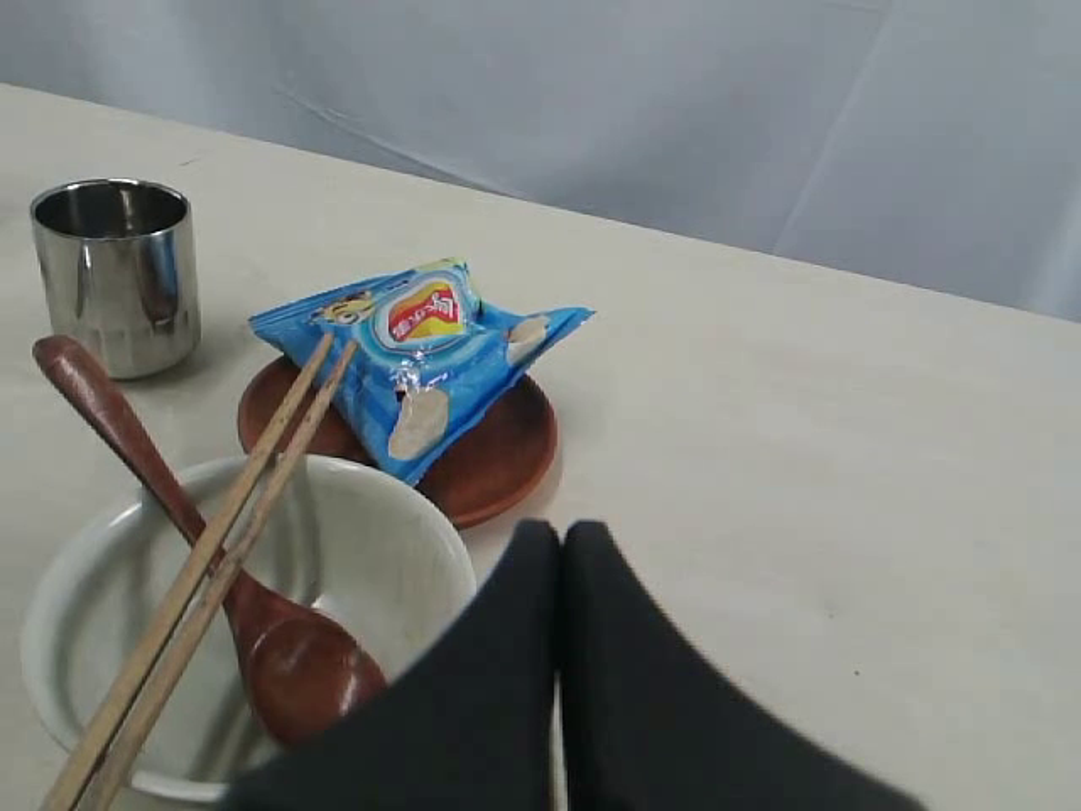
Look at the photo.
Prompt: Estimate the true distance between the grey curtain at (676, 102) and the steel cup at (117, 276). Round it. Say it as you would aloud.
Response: Sixty-two centimetres.

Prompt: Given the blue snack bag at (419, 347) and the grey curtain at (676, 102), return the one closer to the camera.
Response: The blue snack bag.

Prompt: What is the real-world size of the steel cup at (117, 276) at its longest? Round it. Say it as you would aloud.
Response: Ten centimetres.

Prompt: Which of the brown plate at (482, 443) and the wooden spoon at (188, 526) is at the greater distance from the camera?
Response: The brown plate.

